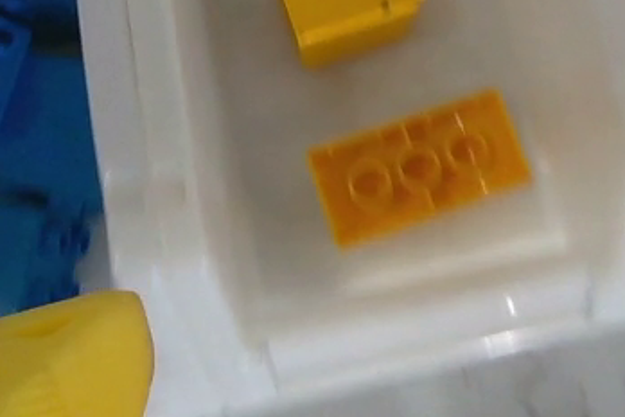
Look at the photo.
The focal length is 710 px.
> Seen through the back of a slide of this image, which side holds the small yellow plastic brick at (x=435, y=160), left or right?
left
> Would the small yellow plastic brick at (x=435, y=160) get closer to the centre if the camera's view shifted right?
yes
